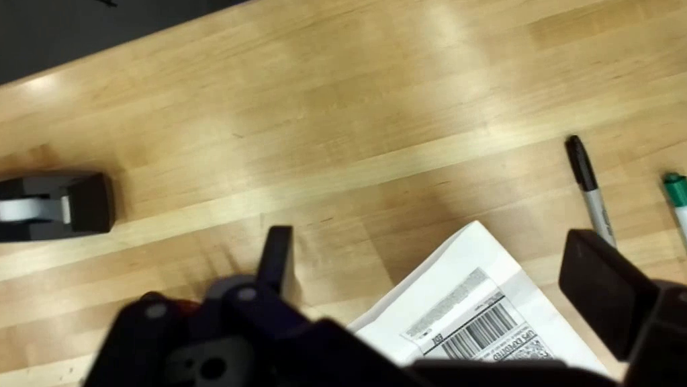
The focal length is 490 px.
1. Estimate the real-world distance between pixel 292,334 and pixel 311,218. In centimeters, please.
The distance is about 39.7 cm.
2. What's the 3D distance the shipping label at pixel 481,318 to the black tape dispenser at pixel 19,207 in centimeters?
Looks like 43.4 cm.
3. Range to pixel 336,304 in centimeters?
The camera is 49.6 cm from pixel 336,304.
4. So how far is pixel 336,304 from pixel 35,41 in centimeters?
Approximately 147.5 cm.
